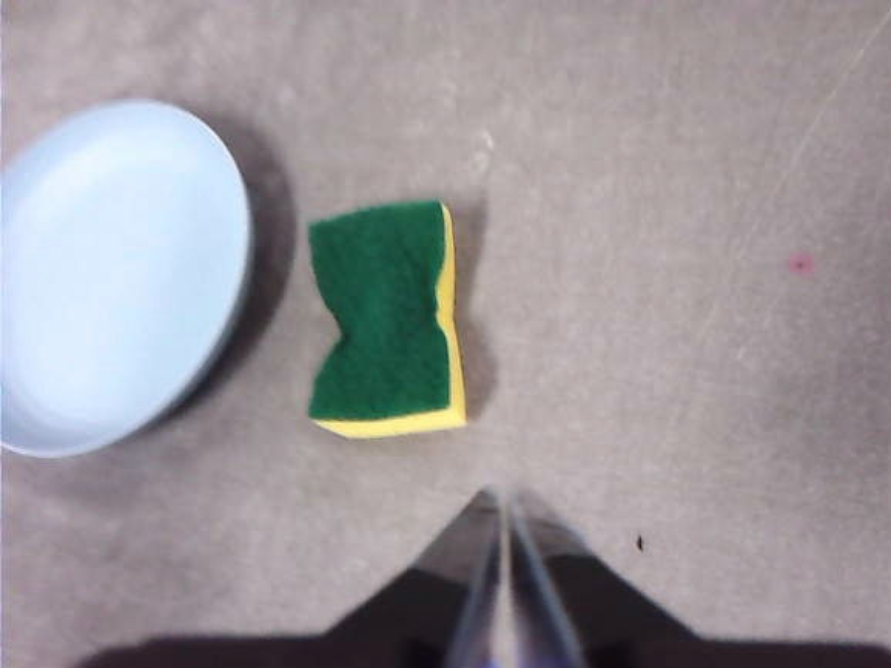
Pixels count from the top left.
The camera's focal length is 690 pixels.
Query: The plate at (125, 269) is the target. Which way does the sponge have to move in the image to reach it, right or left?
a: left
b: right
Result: a
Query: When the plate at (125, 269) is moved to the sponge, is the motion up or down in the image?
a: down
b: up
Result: a
